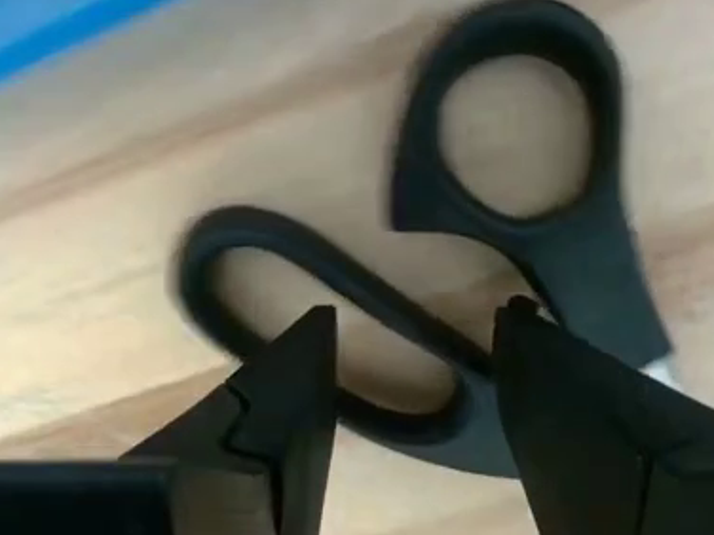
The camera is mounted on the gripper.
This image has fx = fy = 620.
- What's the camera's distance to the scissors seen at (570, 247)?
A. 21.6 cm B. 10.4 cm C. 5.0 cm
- B.
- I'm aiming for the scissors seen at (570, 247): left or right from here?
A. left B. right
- B.
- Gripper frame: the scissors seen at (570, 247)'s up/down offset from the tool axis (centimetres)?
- up 1.5 cm
